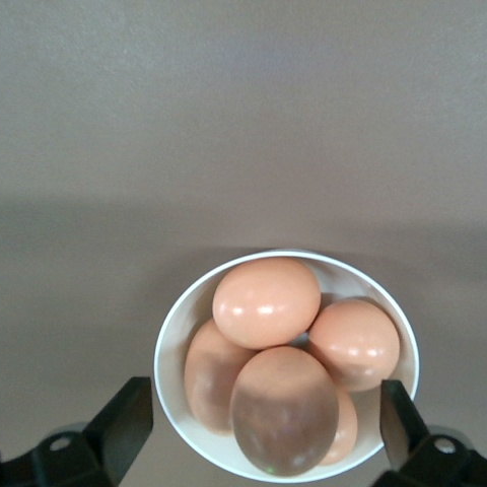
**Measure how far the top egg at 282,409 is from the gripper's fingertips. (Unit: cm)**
roughly 1.7cm

